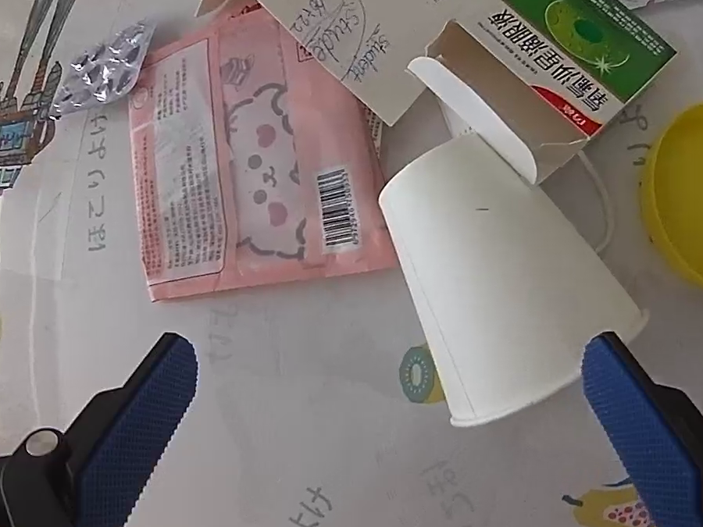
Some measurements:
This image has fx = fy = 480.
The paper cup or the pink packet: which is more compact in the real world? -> The paper cup
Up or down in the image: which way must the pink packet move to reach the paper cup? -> Down
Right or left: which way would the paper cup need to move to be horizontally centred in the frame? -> Left
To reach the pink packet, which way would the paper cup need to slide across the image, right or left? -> Left
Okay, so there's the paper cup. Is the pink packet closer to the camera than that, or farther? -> Farther
